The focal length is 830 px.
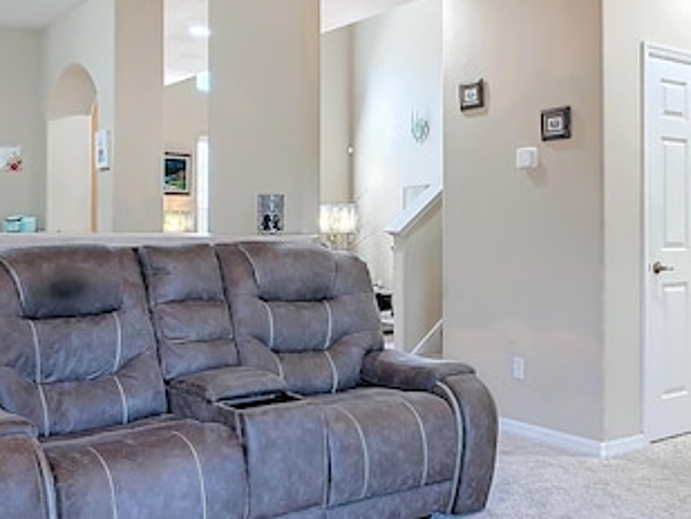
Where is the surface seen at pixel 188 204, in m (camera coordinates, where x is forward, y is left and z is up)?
(10.31, 1.94, 0.69)

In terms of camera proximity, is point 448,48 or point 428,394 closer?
point 428,394

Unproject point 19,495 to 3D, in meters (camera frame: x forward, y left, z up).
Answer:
(2.21, 0.85, -0.61)

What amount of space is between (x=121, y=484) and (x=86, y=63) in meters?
4.44

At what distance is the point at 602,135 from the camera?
3973 mm

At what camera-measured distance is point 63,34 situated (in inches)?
254

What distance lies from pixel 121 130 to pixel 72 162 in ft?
5.24

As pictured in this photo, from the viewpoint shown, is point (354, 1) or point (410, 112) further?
point (410, 112)

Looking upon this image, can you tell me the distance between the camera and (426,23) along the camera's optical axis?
32.3 feet

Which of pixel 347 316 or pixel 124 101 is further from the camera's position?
pixel 124 101

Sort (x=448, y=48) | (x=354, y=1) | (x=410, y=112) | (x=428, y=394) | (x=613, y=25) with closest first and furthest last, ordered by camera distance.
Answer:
(x=428, y=394) < (x=613, y=25) < (x=448, y=48) < (x=354, y=1) < (x=410, y=112)

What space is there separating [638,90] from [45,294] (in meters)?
2.95

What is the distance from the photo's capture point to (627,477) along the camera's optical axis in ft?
12.2

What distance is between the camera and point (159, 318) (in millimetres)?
3131

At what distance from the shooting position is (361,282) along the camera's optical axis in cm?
365

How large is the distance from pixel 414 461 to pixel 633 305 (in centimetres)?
174

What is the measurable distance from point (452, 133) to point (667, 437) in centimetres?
202

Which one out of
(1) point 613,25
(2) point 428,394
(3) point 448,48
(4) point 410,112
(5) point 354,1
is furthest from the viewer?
(4) point 410,112

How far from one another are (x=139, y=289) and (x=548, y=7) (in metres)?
2.54

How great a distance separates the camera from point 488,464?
125 inches

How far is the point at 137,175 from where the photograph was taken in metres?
5.70

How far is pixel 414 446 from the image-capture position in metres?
2.96

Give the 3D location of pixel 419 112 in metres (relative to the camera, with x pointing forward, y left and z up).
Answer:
(9.84, -0.89, 1.76)
